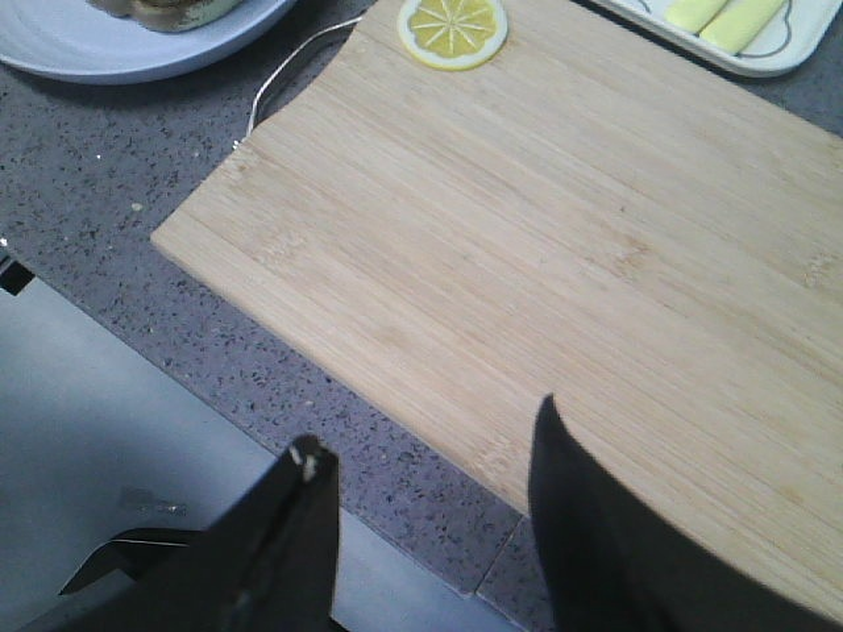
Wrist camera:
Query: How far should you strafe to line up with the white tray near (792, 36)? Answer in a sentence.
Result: The lateral offset of the white tray near (792, 36) from the gripper fingertips is 202 millimetres right.
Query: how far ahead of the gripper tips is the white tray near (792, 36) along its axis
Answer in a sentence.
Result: Looking down the gripper's axis, the fingertips are behind the white tray near (792, 36) by 294 millimetres.
